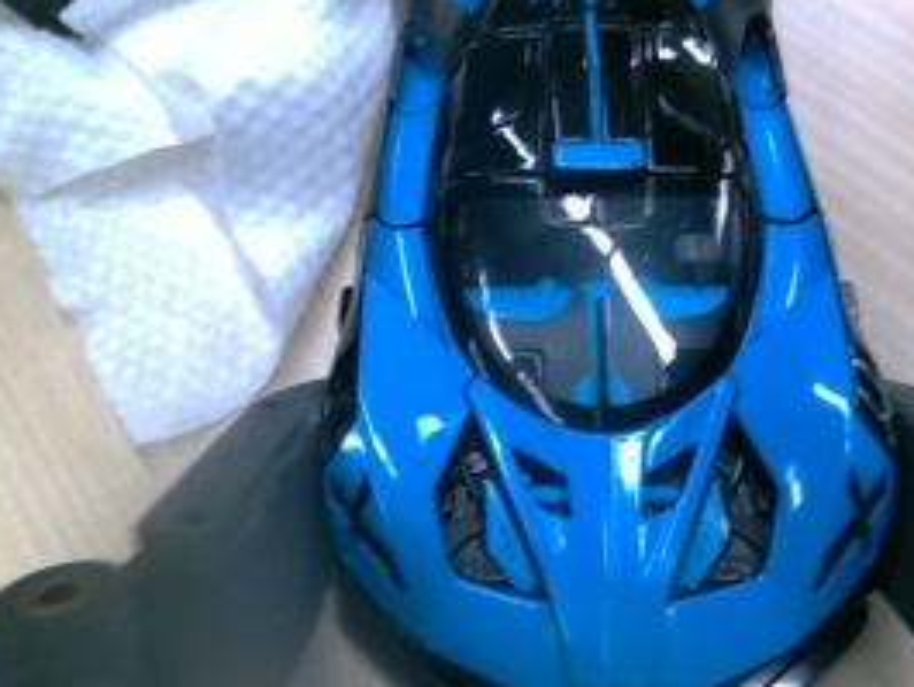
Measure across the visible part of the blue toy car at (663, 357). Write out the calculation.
True size ≈ 5.7 cm
Opposite edges: (339, 357), (867, 357)
Size in the image = 867 − 339 = 528 px
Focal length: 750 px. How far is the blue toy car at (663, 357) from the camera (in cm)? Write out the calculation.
Depth = focal length × true size / size in the image = 750 × 5.7 / 528 = 8.1 cm
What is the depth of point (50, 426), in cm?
11.5
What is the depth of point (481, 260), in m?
0.093
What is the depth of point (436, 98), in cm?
10.2
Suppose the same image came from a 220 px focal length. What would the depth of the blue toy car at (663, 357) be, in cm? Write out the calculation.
Depth = focal length × true size / size in the image = 220 × 5.7 / 528 = 2.4 cm
